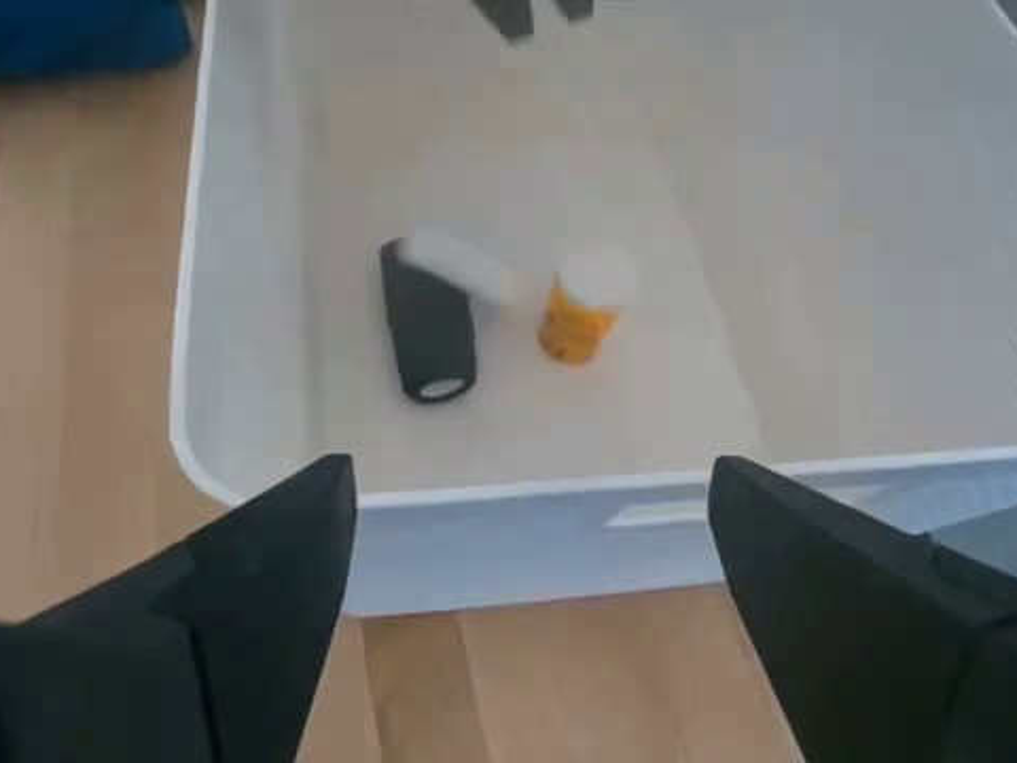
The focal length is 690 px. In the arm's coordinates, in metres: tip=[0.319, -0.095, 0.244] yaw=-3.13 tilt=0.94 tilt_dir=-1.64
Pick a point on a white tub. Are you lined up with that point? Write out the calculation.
White tub: at (869, 198)
Where the gripper would land if lowered vertically: (431, 710)
Offset right in the picture ~ 0.205 m
Offset up in the picture ~ 0.217 m
Picture right, in the arm's axes = (cos(yaw), sin(yaw)) = (cos(-3.13), sin(-3.13)) = (-1.000, -0.012)
Picture up, in the arm's axes = (-sin(yaw), cos(yaw)) = (0.012, -1.000)
Move = offset right * picture right + offset up * picture up = 0.205 * (-1.000, -0.012) + 0.217 * (0.012, -1.000) = (-0.202, -0.219) m
New position = tip + move = (0.319, -0.095) + (-0.202, -0.219) = (0.117, -0.314) m
Length of the move = sqrt((-0.202)**2 + (-0.219)**2) = 0.298 m
Lined up (within 0.02 m)? 0.298 >= 0.02, so no
